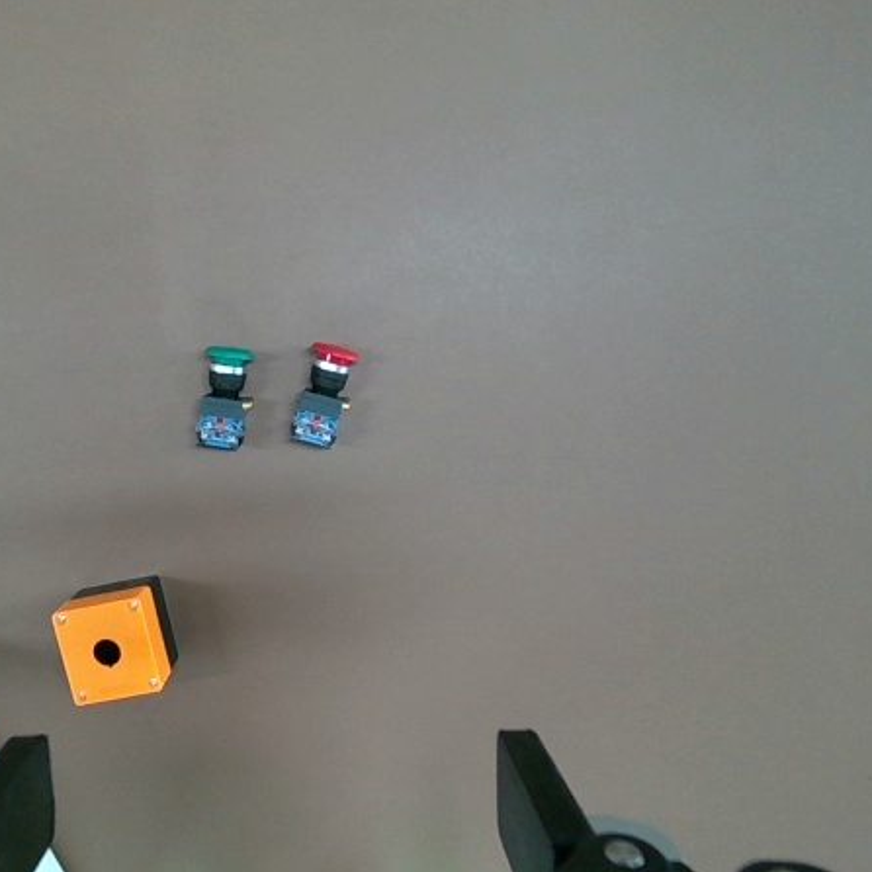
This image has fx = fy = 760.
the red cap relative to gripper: Right by 0.023 m; up by 0.099 m; forward by 0.432 m.
